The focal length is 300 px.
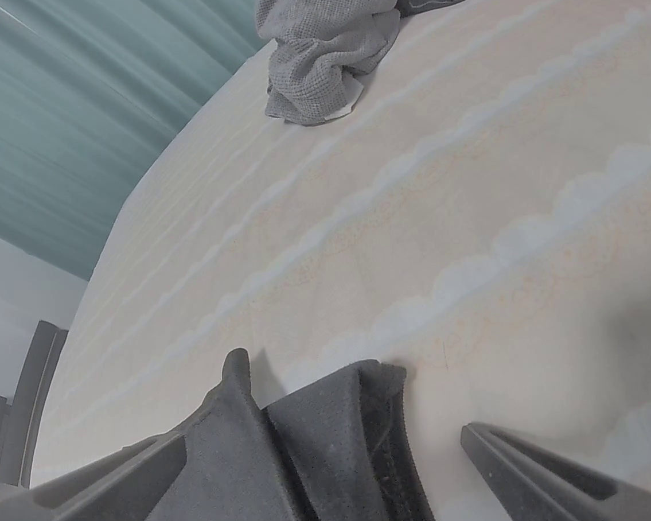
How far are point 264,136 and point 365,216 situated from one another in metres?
0.230

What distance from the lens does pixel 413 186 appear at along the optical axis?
0.148m

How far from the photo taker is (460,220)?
4.77 inches

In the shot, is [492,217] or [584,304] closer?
[584,304]

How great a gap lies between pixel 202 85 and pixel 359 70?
1.372 metres

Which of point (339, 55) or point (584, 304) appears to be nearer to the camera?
point (584, 304)

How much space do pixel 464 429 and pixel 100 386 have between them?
0.446 meters

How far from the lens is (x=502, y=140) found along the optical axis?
12.6cm

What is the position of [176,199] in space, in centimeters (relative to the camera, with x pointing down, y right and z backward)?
(-11.1, -25.9, -48.4)

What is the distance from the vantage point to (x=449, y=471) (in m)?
0.076

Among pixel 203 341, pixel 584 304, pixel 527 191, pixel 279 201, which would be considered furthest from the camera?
pixel 279 201

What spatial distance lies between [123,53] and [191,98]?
0.409m

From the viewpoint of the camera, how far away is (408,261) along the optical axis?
0.128 meters

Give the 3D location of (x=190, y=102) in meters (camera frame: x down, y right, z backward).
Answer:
(-0.795, -0.662, -1.315)

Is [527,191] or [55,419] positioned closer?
[527,191]

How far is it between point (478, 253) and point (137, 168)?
75.15 inches

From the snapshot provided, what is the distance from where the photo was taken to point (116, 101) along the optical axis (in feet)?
4.019

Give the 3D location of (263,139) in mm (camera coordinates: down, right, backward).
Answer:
(-139, -69, -324)

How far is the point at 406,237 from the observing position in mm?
134

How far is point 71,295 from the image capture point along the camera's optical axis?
2.001 meters

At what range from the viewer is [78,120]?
1239 millimetres

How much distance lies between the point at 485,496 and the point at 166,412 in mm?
212

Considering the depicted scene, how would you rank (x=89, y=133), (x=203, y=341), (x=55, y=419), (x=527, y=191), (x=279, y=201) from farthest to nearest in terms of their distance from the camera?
1. (x=89, y=133)
2. (x=55, y=419)
3. (x=279, y=201)
4. (x=203, y=341)
5. (x=527, y=191)
